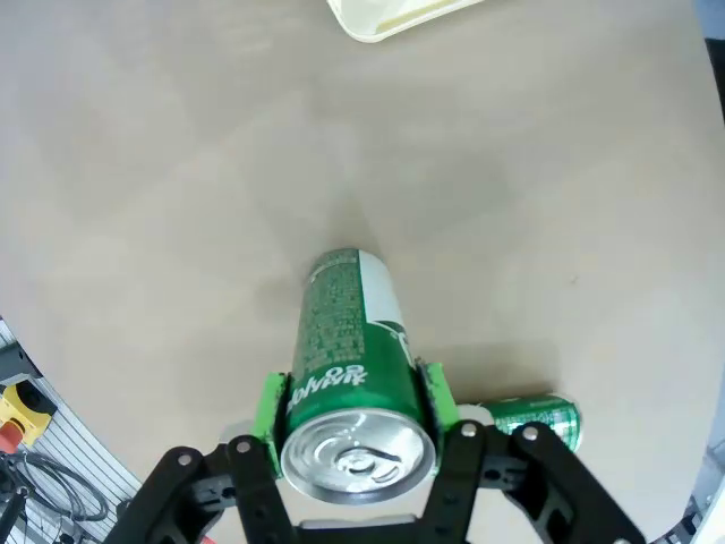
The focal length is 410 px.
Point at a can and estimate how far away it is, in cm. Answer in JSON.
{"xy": [358, 447], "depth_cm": 11.5}
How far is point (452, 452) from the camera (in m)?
0.100
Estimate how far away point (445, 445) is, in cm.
10.5
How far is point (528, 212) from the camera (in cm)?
23.2
